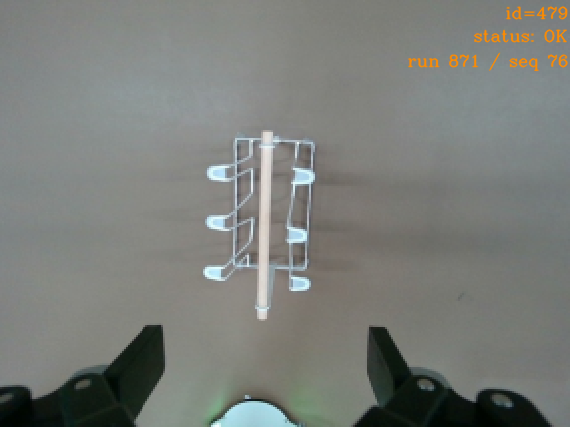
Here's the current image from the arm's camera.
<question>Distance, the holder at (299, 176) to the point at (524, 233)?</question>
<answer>0.450 meters</answer>
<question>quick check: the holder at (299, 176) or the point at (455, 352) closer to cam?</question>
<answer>The holder at (299, 176)</answer>
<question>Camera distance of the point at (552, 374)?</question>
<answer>0.680 meters</answer>
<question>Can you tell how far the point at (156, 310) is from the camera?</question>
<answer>0.667 meters</answer>
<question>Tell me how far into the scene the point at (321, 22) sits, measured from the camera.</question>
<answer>0.540 meters</answer>
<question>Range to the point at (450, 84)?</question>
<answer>0.557 meters</answer>
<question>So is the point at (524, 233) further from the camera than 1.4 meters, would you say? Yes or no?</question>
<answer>No</answer>
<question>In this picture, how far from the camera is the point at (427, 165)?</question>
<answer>0.589 meters</answer>
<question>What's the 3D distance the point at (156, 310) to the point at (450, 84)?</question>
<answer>0.662 meters</answer>
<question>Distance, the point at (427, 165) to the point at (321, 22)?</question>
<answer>0.292 meters</answer>
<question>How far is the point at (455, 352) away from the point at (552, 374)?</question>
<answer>0.201 meters</answer>
